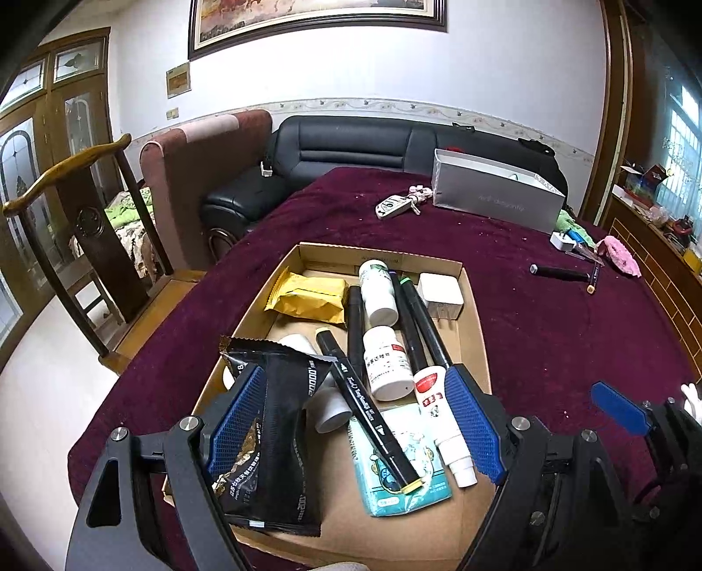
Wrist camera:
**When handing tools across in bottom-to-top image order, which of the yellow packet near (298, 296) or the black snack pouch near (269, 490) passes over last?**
the yellow packet

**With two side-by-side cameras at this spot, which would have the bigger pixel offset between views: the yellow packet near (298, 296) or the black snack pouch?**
the black snack pouch

